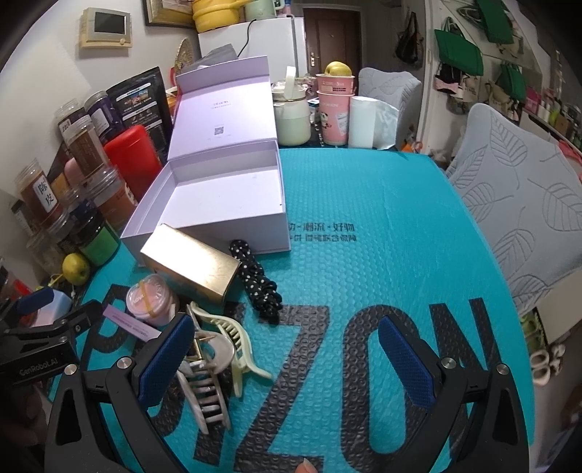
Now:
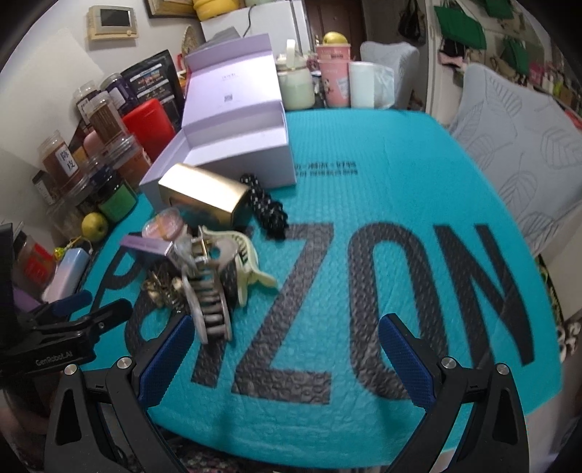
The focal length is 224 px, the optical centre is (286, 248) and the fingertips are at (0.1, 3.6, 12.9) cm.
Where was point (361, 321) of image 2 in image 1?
[351, 413]
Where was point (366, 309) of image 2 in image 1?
[357, 401]
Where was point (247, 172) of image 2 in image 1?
[238, 238]
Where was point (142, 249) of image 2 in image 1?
[129, 331]
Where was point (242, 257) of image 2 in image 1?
[236, 349]
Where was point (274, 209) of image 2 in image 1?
[268, 296]
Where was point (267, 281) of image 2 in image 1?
[262, 375]
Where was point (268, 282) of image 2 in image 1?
[264, 376]
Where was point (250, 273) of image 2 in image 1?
[245, 367]
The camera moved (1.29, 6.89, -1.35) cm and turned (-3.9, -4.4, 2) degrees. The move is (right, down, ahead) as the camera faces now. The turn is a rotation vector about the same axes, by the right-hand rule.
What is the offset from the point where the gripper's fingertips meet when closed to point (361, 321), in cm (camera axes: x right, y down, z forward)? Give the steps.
Match in image 1: (351, 413)
Lens distortion: too large to triangulate
Estimated depth ≈ 16.4 cm
Right of the camera ≈ 5.9 cm
Down from the camera ≈ 5.8 cm
From the fingertips = (right, down, depth) − fingertips = (5.9, 5.8, 16.4) − (0.1, 3.6, 12.9) = (5.8, 2.2, 3.5) cm
Would closing now pinch that exact spot? no
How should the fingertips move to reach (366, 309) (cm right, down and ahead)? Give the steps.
Match in image 1: (357, 401)
Lens distortion: too large to triangulate
Estimated depth ≈ 17.0 cm
Right of the camera ≈ 6.5 cm
Down from the camera ≈ 4.9 cm
From the fingertips = (right, down, depth) − fingertips = (6.5, 4.9, 17.0) − (0.1, 3.6, 12.9) = (6.4, 1.3, 4.1) cm
Would closing now pinch that exact spot? no
